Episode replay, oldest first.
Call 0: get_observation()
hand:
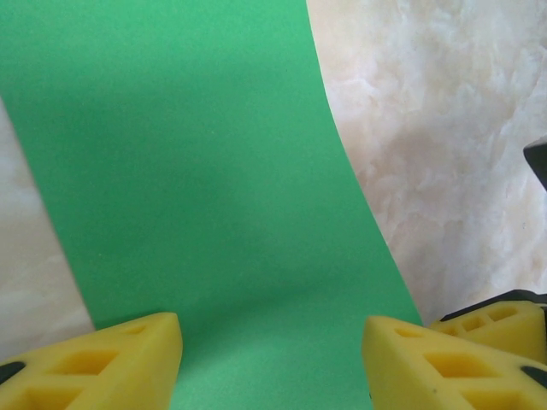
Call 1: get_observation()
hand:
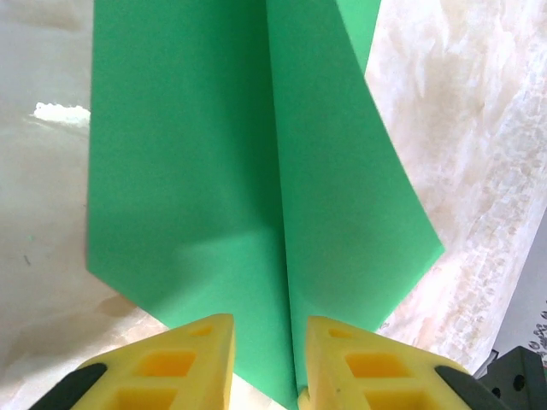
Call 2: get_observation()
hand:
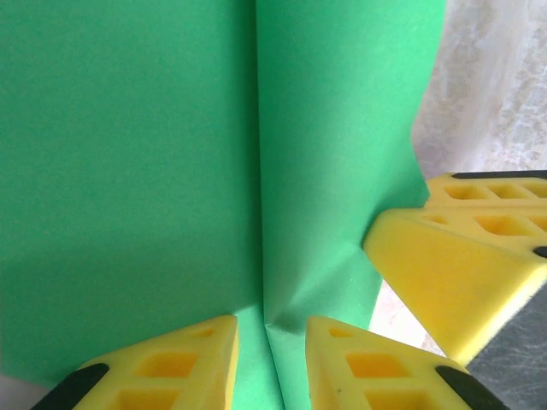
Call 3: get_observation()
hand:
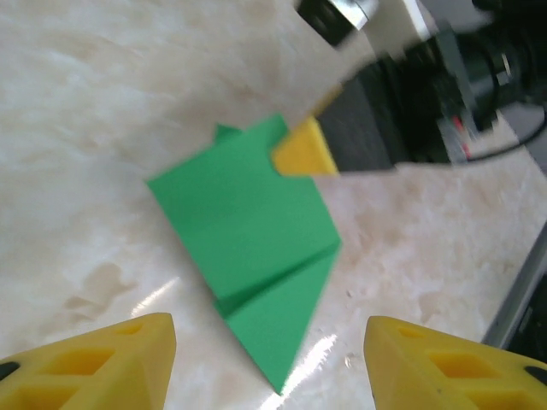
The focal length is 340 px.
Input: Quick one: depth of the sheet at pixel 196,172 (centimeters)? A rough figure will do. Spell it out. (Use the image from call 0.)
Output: ten centimetres
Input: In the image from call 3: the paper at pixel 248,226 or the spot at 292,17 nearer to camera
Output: the paper at pixel 248,226
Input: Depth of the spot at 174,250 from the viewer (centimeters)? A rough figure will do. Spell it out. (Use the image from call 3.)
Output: twenty-six centimetres
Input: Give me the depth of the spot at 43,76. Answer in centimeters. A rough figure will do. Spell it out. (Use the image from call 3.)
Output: twenty-five centimetres
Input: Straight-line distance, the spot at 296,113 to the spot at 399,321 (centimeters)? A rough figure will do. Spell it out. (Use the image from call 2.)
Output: seventeen centimetres
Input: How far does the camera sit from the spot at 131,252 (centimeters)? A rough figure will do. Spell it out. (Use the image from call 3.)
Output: twenty-four centimetres
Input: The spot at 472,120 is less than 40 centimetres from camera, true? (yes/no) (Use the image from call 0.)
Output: yes
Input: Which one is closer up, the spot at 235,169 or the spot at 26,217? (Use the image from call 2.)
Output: the spot at 26,217
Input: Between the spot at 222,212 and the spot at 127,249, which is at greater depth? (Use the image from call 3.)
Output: the spot at 127,249
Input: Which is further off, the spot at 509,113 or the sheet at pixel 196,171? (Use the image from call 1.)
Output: the spot at 509,113
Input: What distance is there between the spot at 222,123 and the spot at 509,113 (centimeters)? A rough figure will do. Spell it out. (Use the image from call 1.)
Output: twenty-six centimetres
